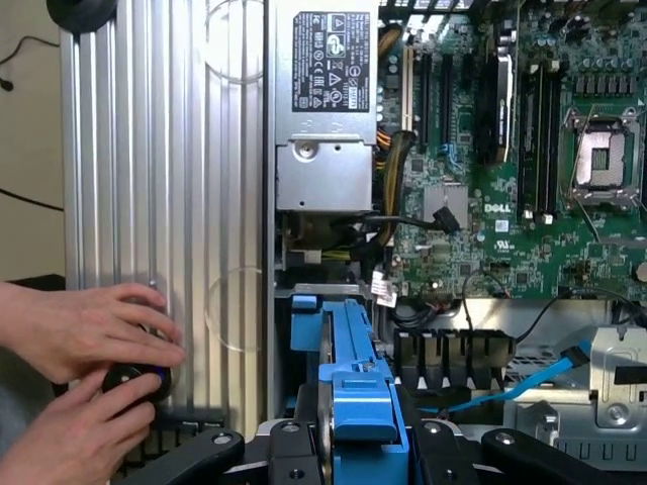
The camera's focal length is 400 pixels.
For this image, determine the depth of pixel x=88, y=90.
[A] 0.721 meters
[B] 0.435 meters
B
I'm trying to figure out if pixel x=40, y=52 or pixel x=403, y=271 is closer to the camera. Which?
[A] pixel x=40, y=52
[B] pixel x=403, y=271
B
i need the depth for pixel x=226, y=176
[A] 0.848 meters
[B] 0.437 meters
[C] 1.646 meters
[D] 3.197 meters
B
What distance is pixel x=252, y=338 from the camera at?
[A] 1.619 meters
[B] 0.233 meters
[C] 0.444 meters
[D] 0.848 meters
C
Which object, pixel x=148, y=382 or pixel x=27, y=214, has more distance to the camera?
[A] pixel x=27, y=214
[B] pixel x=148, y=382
A
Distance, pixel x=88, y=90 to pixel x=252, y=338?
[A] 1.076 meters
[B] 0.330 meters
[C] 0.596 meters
B
